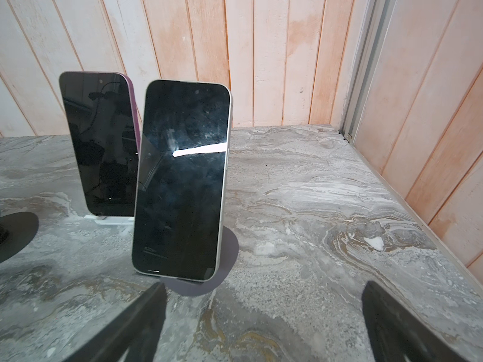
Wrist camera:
Looking through the wrist camera, on which side of the gripper would you not find the purple phone: right or left?
right
Which way, right or left, should a helper shove the purple phone, as seen by the camera, so the gap between it and the gripper shrinks?
right
For a narrow frame that holds only half the photo, right or left, which half should go in so the part of the white stand near (103,220) is included?
left
